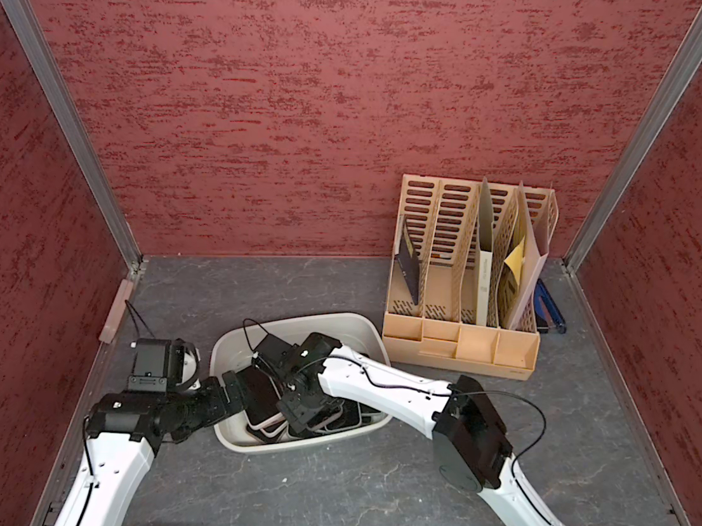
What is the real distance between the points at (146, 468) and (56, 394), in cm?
54.7
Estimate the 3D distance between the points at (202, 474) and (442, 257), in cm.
79.7
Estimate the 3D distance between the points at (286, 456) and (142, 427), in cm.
43.0
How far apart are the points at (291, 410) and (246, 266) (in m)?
0.520
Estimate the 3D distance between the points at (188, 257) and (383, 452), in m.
0.734
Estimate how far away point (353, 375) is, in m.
0.623
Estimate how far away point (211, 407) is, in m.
0.698
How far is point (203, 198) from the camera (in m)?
1.123
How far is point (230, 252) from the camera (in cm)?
126.0
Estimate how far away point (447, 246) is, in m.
1.177
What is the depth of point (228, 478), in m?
0.869
